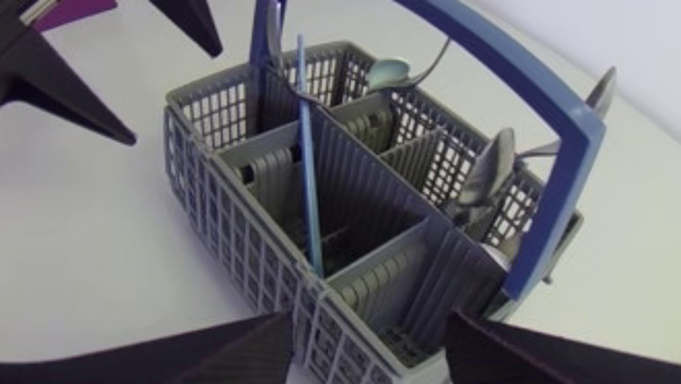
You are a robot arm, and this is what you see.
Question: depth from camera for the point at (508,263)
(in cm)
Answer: 20.2cm

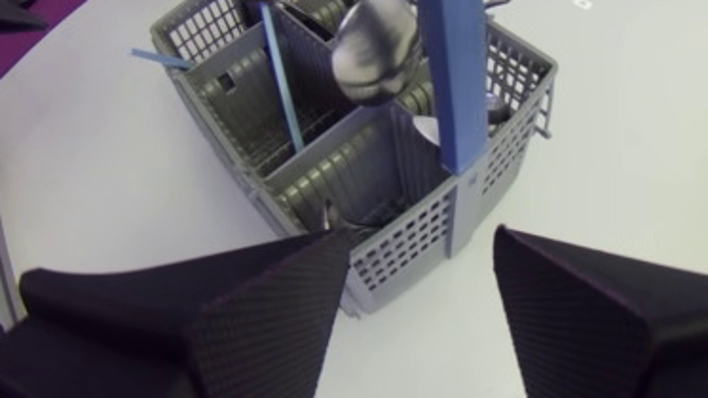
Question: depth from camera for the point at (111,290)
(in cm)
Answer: 5.9cm

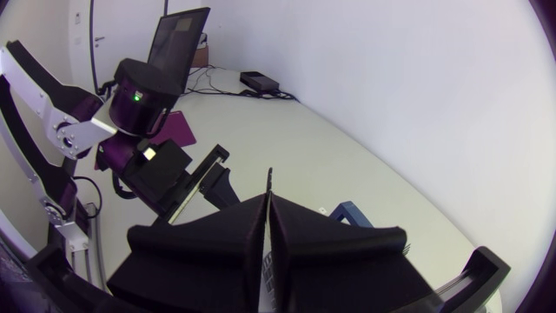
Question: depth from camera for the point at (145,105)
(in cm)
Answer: 14.6cm

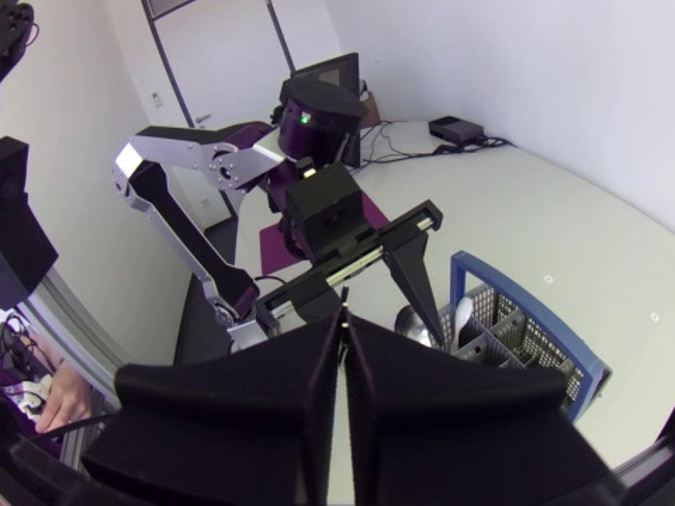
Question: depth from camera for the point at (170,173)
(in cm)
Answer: 257.4cm

